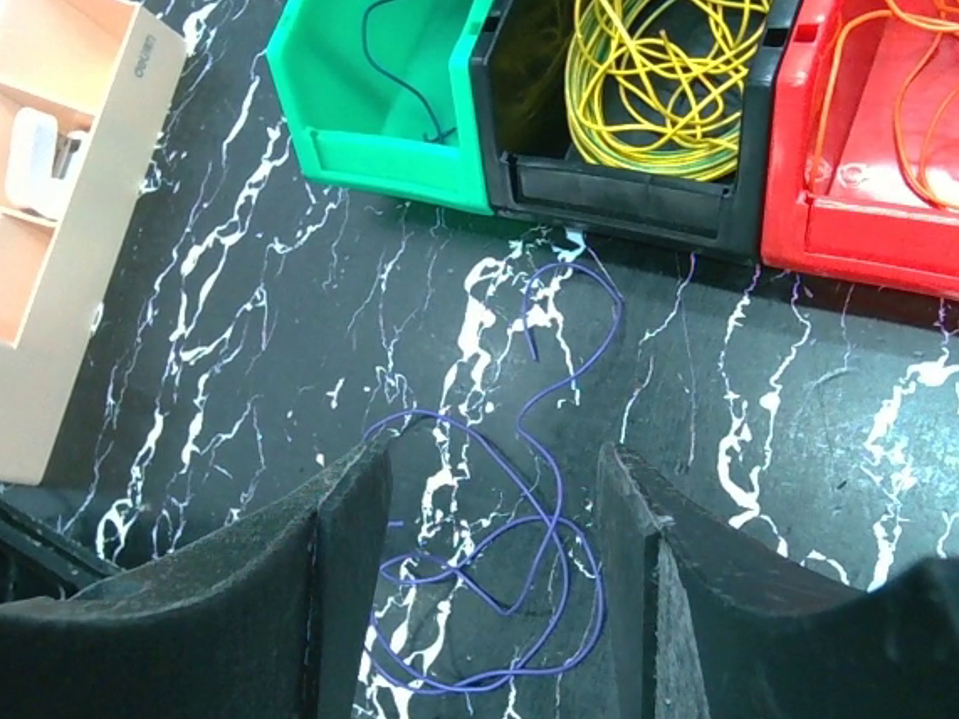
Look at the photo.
To be horizontally centred in the photo, the black bin at [701, 215] would need to move left.
Direction to move the gripper sideways, away from the green plastic bin at [365, 113]: right.
Pushing the black bin at [701, 215] to the green plastic bin at [365, 113] moves it, in depth from the camera, farther
